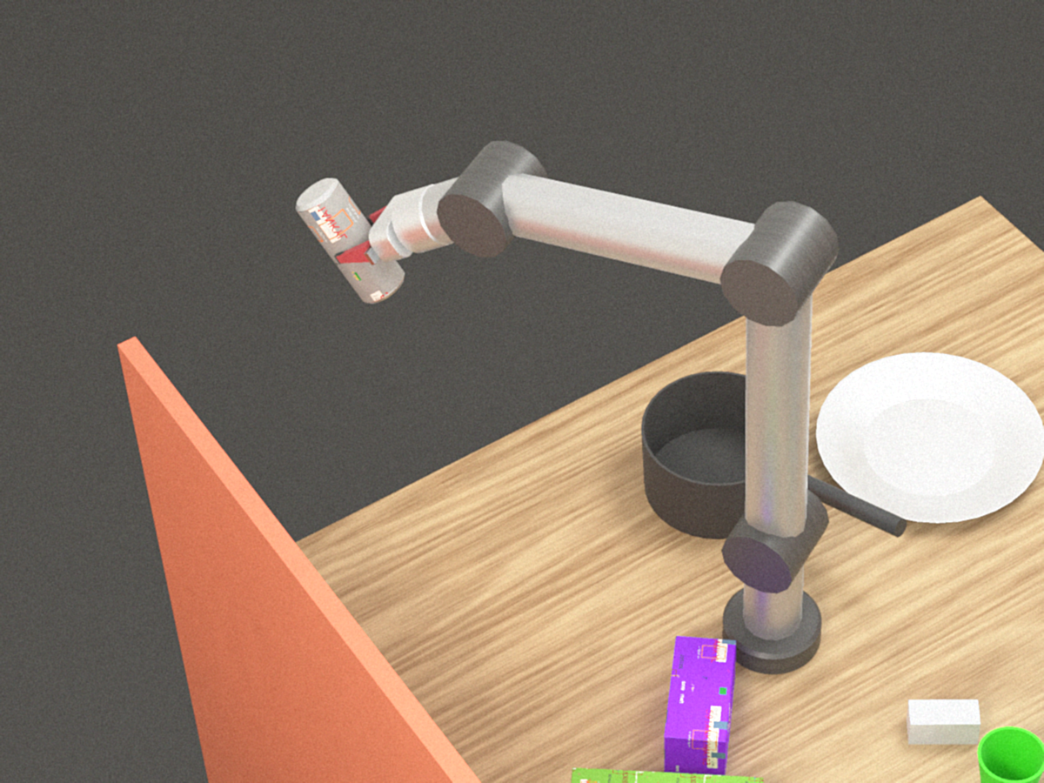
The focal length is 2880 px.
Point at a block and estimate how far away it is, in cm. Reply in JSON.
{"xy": [943, 721], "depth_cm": 298.0}
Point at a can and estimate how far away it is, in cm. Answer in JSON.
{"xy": [345, 235], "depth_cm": 298.5}
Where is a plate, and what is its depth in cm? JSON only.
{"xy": [931, 437], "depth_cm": 328.6}
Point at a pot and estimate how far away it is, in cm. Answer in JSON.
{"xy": [713, 459], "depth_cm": 327.6}
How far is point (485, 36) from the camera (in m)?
4.767
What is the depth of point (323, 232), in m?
2.985
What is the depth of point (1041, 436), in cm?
325.6
